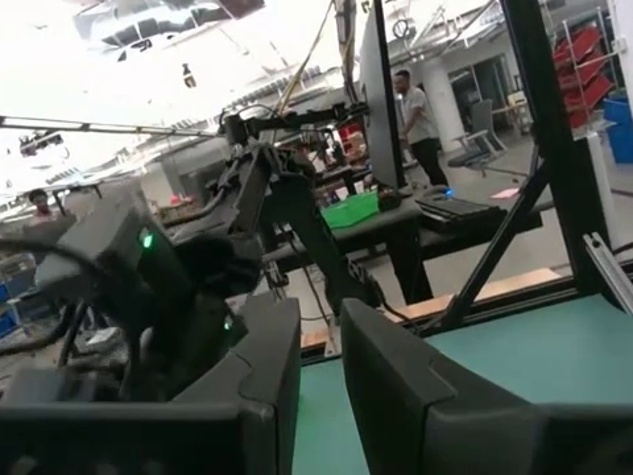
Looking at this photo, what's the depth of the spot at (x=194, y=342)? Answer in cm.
26.9 cm.
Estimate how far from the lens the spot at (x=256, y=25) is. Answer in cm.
456.6 cm.
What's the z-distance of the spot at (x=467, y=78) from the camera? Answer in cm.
484.5 cm.
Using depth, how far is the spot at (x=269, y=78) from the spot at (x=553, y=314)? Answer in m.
4.675 m.
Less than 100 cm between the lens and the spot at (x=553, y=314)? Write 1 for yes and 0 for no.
1
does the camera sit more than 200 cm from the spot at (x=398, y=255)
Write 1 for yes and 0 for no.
0
